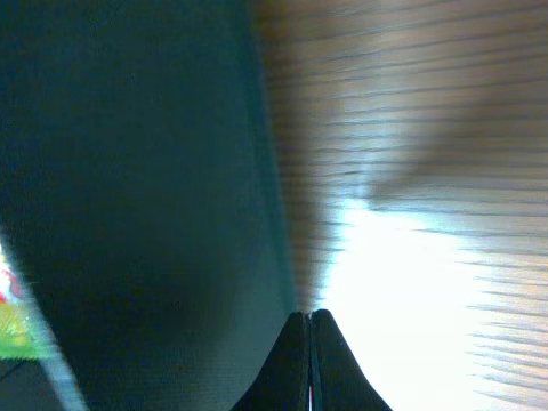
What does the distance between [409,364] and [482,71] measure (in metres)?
0.102

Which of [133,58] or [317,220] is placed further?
[317,220]

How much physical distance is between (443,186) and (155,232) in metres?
0.077

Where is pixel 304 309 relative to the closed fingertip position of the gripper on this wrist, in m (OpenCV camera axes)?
(0.004, 0.006, 0.047)

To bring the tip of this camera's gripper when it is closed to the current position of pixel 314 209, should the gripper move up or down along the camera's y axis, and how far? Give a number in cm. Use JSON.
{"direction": "up", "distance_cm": 3.3}

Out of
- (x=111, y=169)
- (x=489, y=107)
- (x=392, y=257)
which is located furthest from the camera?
(x=392, y=257)

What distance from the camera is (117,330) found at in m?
0.070

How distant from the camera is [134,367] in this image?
0.241 feet

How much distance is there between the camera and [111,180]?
6.9 centimetres

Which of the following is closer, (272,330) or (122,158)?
(122,158)

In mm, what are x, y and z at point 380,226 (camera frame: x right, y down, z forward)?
(34, 7, 115)

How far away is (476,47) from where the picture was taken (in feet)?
0.281

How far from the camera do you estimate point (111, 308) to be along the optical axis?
6.8 cm

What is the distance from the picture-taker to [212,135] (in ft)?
0.315

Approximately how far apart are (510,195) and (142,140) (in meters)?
0.093

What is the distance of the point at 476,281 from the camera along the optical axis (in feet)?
0.356

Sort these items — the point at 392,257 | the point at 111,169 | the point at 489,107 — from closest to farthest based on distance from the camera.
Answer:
the point at 111,169, the point at 489,107, the point at 392,257

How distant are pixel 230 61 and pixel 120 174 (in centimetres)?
4.9

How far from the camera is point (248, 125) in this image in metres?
0.110

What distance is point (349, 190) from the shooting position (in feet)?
0.376

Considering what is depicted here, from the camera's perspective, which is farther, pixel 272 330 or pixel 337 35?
pixel 272 330

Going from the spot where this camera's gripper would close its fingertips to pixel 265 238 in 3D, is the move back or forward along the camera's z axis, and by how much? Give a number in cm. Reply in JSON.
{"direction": "forward", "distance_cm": 2.5}

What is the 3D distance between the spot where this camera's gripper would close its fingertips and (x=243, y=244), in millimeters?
31

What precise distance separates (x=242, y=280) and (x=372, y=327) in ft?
0.183

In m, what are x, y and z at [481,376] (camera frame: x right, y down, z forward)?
(0.071, 0.059, 0.121)

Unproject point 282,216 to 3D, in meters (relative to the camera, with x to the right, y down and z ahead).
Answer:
(0.003, 0.004, 0.128)
